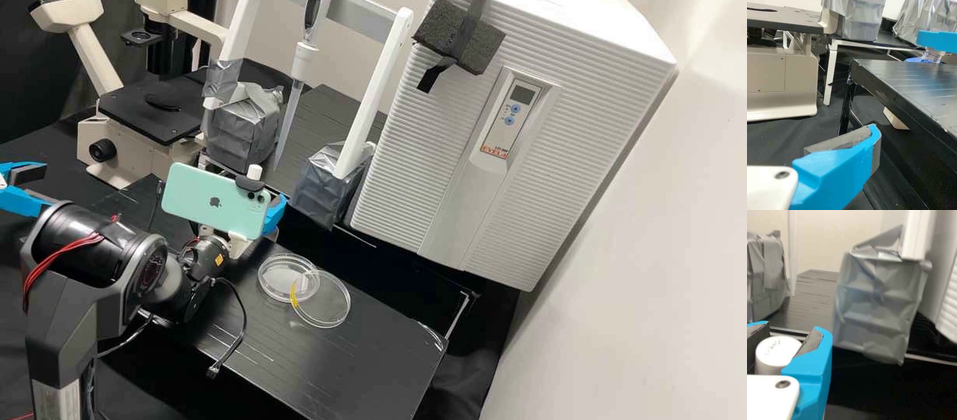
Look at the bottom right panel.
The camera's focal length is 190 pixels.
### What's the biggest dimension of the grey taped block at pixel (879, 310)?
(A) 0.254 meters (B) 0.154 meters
B

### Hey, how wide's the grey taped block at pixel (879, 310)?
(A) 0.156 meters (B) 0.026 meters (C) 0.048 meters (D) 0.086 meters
D

